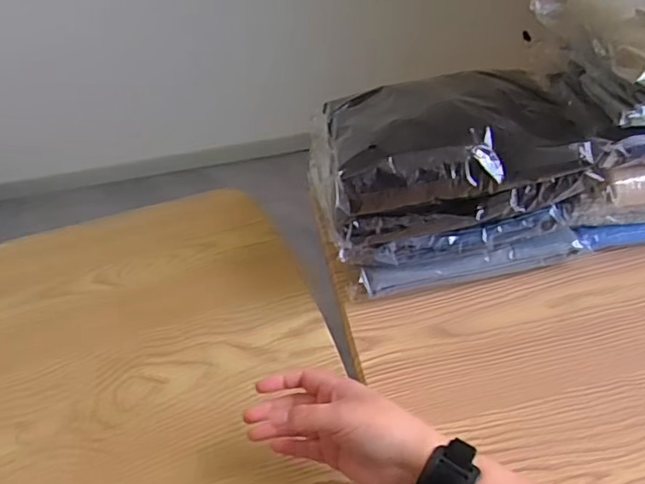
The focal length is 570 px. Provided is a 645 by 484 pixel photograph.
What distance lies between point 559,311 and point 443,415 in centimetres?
18.2

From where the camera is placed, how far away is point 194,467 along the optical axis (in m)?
0.51

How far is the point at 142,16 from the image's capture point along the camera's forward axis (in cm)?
205.9

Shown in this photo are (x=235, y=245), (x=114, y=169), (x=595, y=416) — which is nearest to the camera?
(x=595, y=416)

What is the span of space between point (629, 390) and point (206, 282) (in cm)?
46.8

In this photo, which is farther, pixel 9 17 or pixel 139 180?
pixel 139 180

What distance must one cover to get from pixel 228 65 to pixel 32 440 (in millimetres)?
1868

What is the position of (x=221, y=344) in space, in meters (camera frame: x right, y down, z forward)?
(-0.101, 0.106, 0.608)

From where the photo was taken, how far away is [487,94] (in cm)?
61.0

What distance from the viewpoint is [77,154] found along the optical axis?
2.15m

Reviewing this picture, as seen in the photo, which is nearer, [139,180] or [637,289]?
[637,289]

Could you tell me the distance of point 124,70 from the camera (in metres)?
2.10

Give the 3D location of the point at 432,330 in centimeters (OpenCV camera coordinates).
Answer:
(11.5, 9.2, 58.2)

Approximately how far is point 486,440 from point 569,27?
1.434 ft

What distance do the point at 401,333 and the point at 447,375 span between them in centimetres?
6.8

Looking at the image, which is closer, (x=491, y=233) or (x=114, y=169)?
(x=491, y=233)

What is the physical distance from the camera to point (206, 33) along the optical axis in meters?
2.15

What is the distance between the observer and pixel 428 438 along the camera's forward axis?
402mm

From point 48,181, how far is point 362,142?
74.79 inches

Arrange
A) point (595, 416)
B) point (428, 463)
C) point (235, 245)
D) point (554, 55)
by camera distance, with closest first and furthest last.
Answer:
point (428, 463) < point (595, 416) < point (554, 55) < point (235, 245)

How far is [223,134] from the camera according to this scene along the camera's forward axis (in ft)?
7.39

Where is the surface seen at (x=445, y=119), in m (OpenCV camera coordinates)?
(0.125, -0.123, 0.568)

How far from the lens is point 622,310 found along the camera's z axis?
1.892 feet
